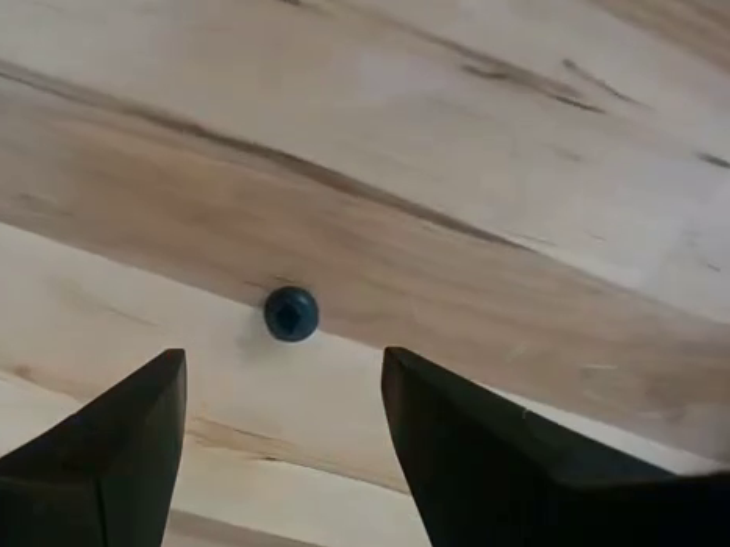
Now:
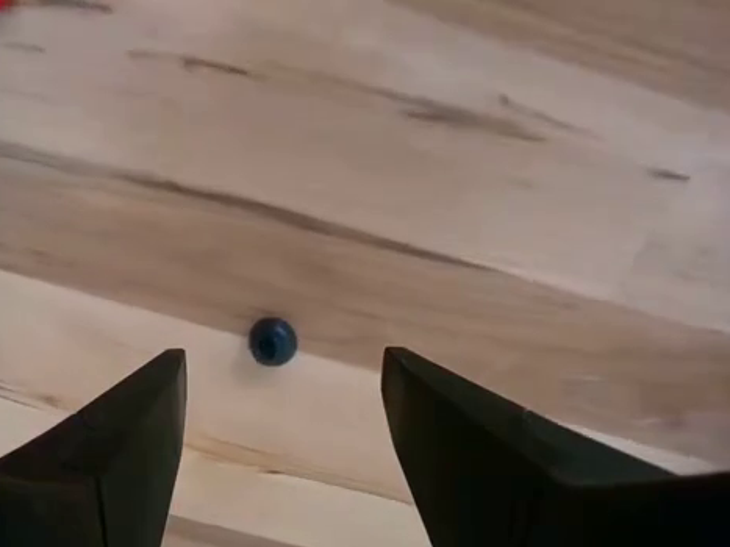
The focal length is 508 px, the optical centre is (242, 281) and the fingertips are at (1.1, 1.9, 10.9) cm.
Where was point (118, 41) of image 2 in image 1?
out of view
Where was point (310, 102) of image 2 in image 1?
[361, 44]
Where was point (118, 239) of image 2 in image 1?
[123, 187]
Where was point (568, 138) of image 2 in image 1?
[626, 112]
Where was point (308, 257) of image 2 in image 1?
[337, 221]
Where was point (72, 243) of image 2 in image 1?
[68, 187]
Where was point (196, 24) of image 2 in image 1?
out of view
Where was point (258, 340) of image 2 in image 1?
[276, 311]
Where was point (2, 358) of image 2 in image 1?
out of view
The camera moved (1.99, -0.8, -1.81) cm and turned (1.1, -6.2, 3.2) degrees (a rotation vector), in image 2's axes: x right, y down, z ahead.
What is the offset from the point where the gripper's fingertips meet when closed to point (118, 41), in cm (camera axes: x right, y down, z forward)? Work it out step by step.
In image 1: out of view, so can't triangulate
Depth ≈ 12.9 cm
Right of the camera = (x − centre x) × depth ÷ focal length = (118 − 242) × 12.9 ÷ 508 = -3.1 cm
Down from the camera = (y − centre y) × depth ÷ focal length = (41 − 281) × 12.9 ÷ 508 = -6.1 cm
Offset = (right, down, depth) − fingertips = (-3.1, -6.1, 12.9) − (1.1, 1.9, 10.9) = (-4.2, -8.0, 2.0) cm
Is that point where the fingertips would close? no
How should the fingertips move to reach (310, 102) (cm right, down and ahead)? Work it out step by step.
In image 1: (361, 44)
Lens distortion: small
With the camera's turn undone = (361, 44) rotated by (-1.1, 6.2, -3.2) degrees = (406, 41)
Disparity in x = 406 − 310 = 96 px
Pixels from centre = 406 − 242 = 164 px
Depth = (focal length × move right − pixels from centre × move ahead) ÷ disparity = (508 × 1.99 − 164 × (-1.81)) ÷ 96 = (1010.92 − (-296.84)) ÷ 96 = 1307.76 ÷ 96 = 13.6 cm
Right of the camera = (x − centre x) × depth ÷ focal length = (310 − 242) × 13.6 ÷ 508 = 1.8 cm
Down from the camera = (y − centre y) × depth ÷ focal length = (102 − 281) × 13.6 ÷ 508 = -4.8 cm
Offset = (right, down, depth) − fingertips = (1.8, -4.8, 13.6) − (1.1, 1.9, 10.9) = (0.7, -6.7, 2.7) cm
Is that point where the fingertips would close? no
